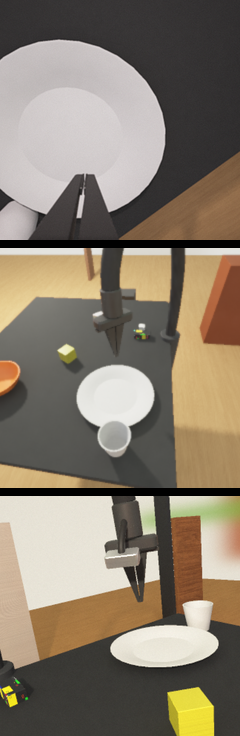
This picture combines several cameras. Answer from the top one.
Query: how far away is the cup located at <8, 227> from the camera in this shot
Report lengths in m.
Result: About 0.227 m.
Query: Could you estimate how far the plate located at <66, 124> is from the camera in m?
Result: I'd estimate 0.237 m.
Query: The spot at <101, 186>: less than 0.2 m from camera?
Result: No.
